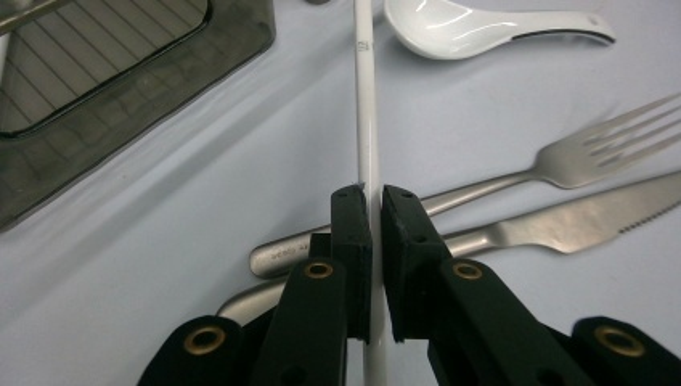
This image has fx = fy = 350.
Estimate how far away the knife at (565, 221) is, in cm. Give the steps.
Real size ≈ 2.0 cm
Edge pixels: (561, 204), (574, 251)
Size in the image = √((574 - 561)² + (251 - 204)²) = 49 px
Depth = focal length · real size / size in the image = 350 · 2.0 / 49 = 14.3 cm
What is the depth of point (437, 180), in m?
0.155
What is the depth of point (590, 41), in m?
0.194
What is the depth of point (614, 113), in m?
0.176
